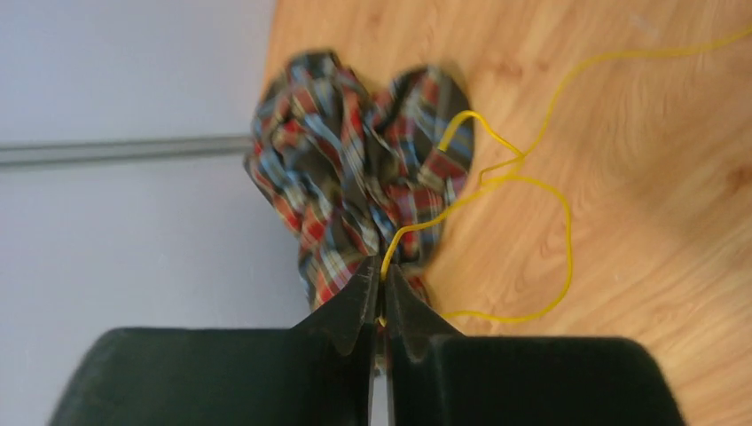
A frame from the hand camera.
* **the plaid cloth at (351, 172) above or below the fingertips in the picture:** Above.
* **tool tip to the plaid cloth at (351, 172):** 236 millimetres.
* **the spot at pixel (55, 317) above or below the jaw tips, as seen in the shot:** Below.
